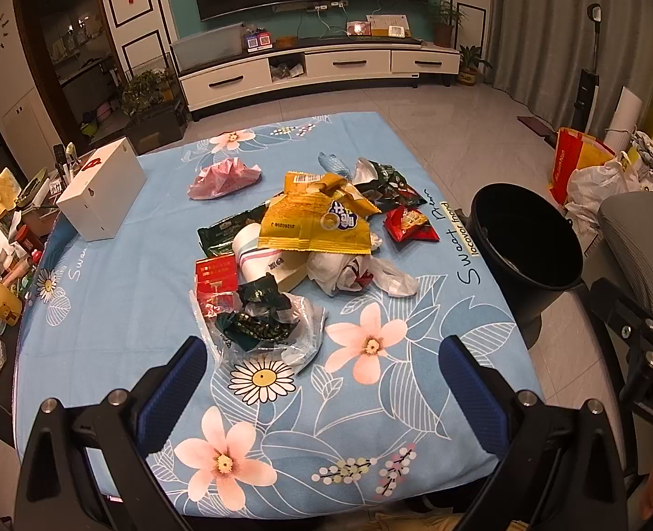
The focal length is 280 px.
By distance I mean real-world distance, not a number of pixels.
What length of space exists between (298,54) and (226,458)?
6.681 feet

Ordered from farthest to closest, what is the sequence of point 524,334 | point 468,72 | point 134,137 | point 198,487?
1. point 468,72
2. point 134,137
3. point 524,334
4. point 198,487

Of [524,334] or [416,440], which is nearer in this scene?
[416,440]

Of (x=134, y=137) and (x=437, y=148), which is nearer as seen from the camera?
(x=437, y=148)

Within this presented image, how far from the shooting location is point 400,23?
1.504 m

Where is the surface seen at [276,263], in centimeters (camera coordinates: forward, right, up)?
(31.8, -5.7, 0.2)

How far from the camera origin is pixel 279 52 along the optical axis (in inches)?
55.33

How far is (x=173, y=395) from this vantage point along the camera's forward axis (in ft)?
0.254

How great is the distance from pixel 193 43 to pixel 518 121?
2305 millimetres

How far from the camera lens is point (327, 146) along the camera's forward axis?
0.520 meters

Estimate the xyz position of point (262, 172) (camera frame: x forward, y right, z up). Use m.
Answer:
(0.485, -0.116, 0.168)

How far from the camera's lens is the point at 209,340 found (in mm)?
286

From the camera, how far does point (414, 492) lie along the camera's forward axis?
0.643 ft

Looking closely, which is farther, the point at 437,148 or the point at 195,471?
the point at 437,148

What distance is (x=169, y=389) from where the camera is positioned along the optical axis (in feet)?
0.249

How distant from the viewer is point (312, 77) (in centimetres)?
159.6

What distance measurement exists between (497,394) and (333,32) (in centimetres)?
227.8

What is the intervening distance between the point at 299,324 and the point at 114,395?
0.701ft

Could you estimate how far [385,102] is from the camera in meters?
1.583

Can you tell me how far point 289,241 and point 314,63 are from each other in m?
1.805

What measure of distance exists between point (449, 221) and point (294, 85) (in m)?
1.727

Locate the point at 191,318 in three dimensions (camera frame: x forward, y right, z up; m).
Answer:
(0.322, -0.168, -0.067)

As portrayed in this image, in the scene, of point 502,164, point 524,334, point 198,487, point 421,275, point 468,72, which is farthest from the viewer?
point 468,72
